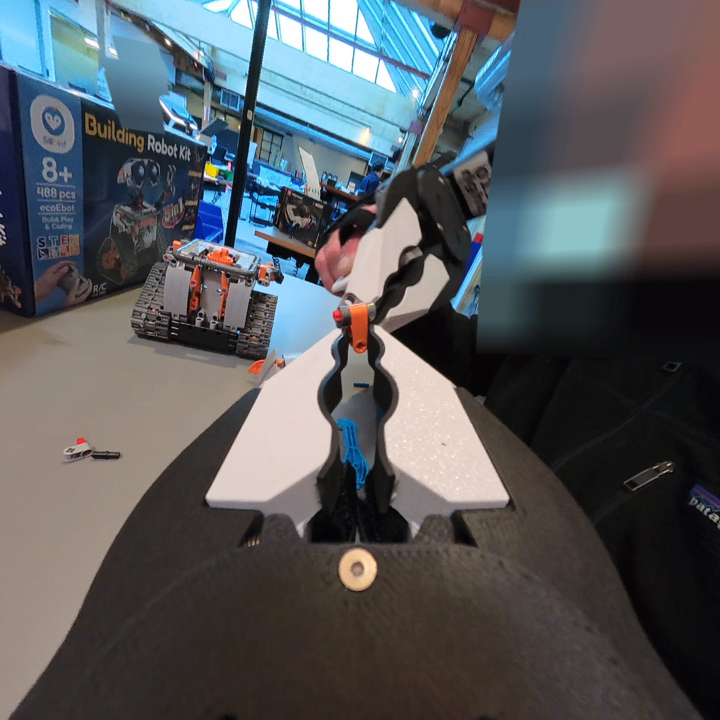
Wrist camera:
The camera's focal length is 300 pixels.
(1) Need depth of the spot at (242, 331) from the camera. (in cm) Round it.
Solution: 39 cm.
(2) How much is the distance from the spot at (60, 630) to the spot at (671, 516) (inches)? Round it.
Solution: 14 in.
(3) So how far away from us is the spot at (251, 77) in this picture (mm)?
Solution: 1304 mm.
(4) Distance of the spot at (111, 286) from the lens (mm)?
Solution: 425 mm.
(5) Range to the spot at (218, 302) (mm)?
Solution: 373 mm.
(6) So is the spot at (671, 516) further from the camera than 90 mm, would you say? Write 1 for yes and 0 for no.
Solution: 1
